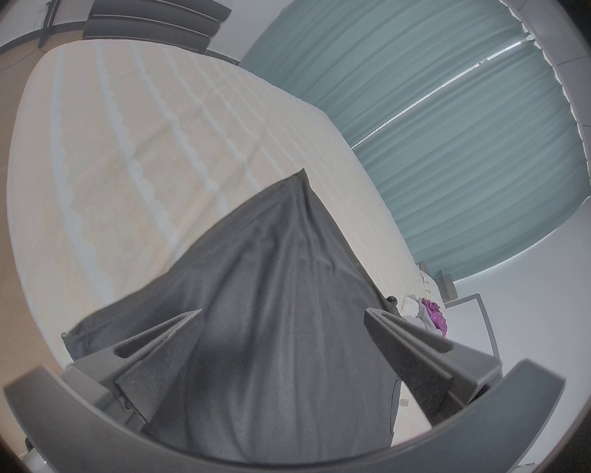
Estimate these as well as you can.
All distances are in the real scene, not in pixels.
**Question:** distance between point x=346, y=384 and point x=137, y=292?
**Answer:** Approx. 30.8 cm.

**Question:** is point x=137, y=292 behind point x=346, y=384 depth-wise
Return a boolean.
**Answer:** False

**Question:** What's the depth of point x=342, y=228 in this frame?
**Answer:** Approx. 42.8 cm.

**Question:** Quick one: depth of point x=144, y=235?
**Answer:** Approx. 12.7 cm.

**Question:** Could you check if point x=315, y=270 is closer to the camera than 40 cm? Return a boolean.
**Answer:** True

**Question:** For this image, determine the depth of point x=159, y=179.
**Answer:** Approx. 15.2 cm.

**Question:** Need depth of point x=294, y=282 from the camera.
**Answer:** Approx. 23.3 cm.

